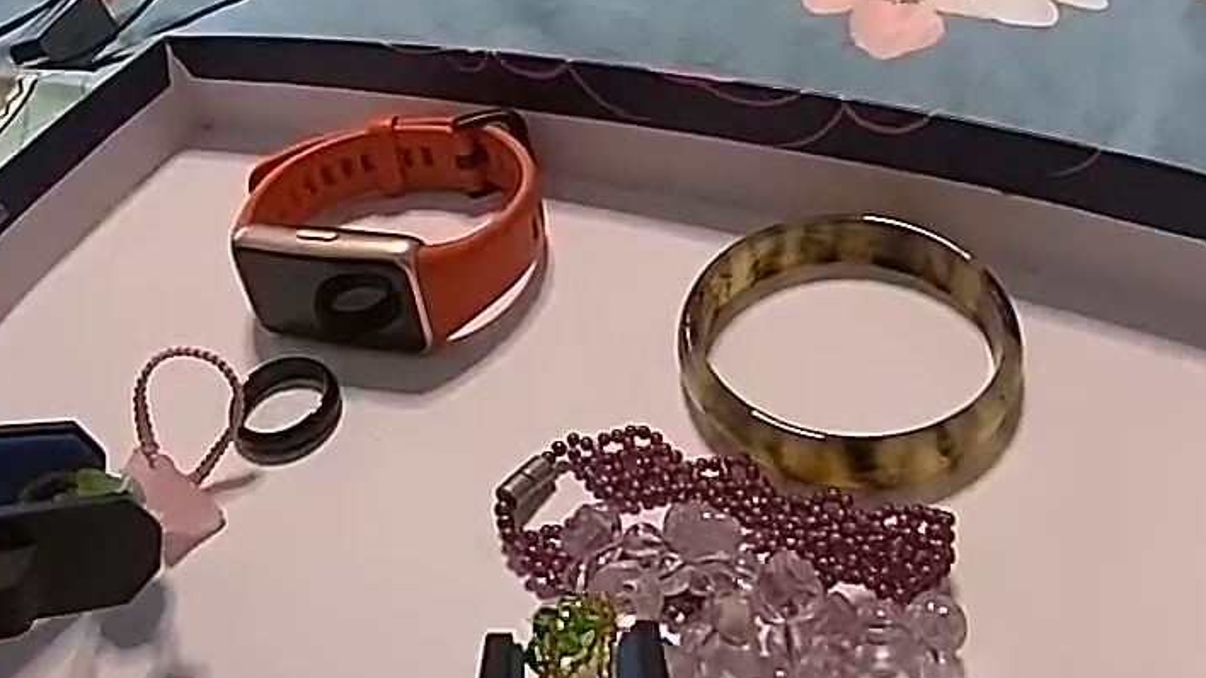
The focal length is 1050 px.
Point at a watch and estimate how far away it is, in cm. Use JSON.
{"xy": [322, 285], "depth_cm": 19.7}
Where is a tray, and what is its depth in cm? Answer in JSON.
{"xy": [1194, 547], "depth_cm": 14.6}
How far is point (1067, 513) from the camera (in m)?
0.155
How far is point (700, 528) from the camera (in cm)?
16.0
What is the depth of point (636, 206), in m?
0.221
